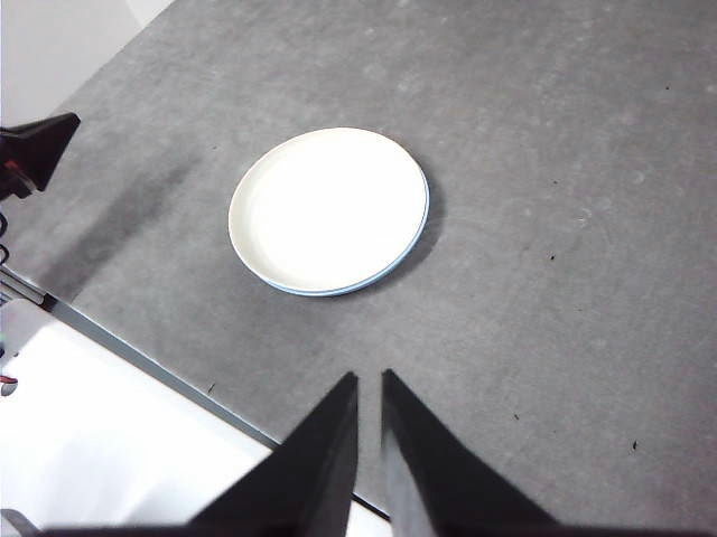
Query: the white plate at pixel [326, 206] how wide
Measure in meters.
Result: About 0.199 m.
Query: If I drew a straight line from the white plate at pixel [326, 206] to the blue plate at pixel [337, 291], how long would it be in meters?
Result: About 0.115 m.
